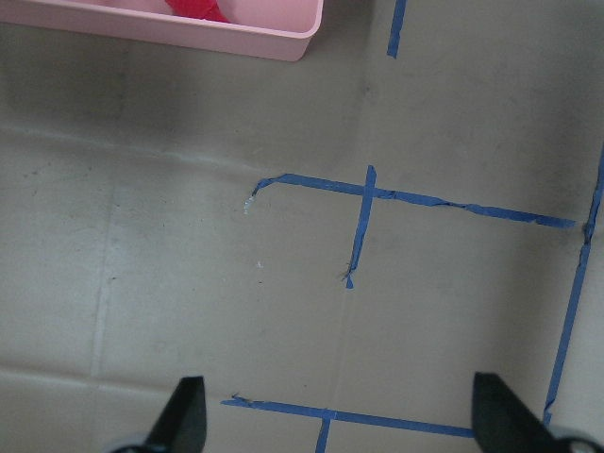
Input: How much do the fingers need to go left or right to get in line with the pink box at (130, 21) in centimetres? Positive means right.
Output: -15.2
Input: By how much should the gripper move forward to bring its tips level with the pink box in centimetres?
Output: 21.4
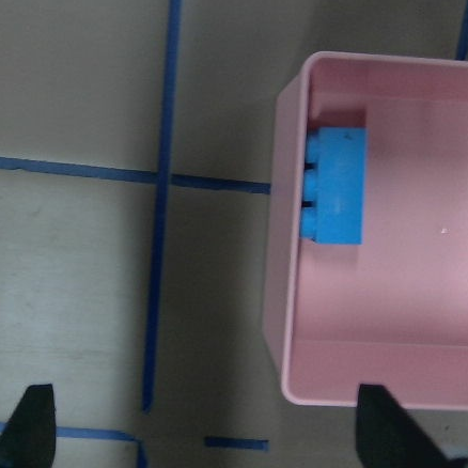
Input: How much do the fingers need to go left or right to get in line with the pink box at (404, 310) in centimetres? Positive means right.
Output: +19.9
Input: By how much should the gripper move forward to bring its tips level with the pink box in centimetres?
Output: 28.8
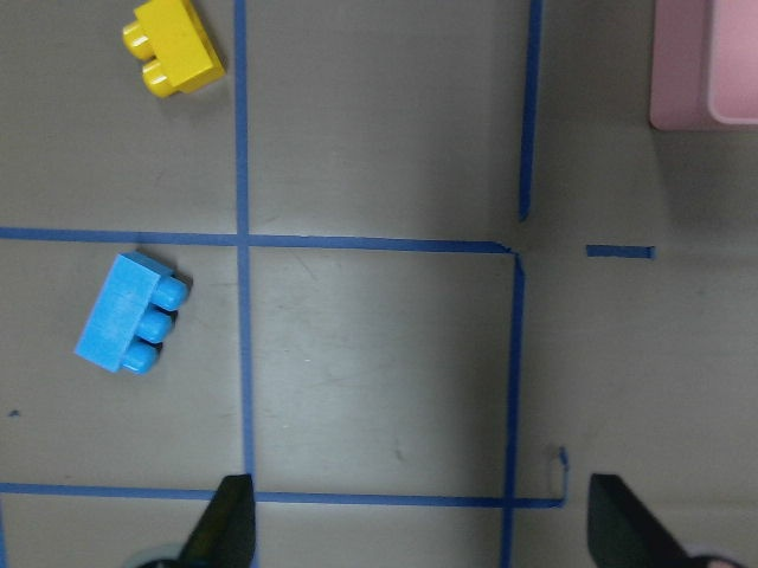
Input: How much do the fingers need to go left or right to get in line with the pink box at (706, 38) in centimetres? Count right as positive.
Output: +20.4
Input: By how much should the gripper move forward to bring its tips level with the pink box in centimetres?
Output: 23.3
